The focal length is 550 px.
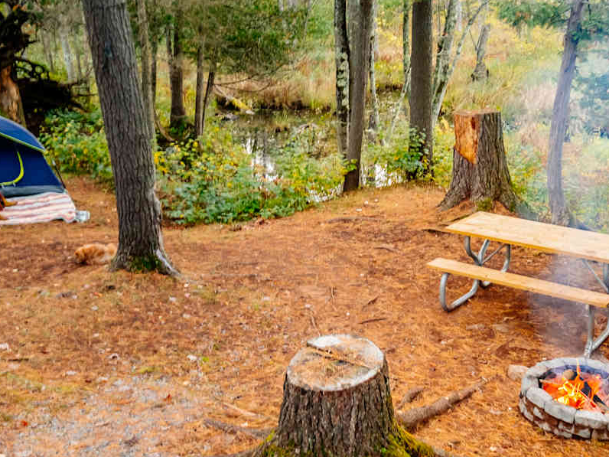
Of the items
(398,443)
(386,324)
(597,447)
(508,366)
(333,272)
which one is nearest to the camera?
(398,443)

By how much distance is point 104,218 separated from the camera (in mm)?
9905

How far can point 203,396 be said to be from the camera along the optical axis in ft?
13.0

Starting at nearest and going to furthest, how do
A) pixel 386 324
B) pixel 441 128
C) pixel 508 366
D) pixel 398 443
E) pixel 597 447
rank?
1. pixel 398 443
2. pixel 597 447
3. pixel 508 366
4. pixel 386 324
5. pixel 441 128

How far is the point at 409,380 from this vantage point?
4.11 m

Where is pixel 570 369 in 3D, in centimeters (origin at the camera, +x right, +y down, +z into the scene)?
(187, 99, 377)

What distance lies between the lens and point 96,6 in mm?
5320

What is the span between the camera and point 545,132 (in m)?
13.8

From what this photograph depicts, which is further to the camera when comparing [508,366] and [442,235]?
[442,235]

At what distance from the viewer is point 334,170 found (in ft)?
33.9

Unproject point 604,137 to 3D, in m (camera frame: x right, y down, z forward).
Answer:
(7.21, -2.18, 12.93)

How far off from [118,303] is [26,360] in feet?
3.57

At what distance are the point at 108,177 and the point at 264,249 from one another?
6.25 m

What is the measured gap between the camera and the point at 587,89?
752 cm

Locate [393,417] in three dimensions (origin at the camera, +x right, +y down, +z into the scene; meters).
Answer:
(0.44, 0.93, 2.68)

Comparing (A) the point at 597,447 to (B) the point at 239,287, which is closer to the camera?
(A) the point at 597,447

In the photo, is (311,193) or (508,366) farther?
(311,193)

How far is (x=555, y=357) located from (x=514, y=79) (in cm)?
1545

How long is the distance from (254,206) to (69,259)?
3669mm

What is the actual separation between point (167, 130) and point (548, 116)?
10.7 meters

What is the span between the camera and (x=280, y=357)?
15.1ft

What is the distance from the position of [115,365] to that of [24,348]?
2.48 feet

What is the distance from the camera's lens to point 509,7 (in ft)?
24.2
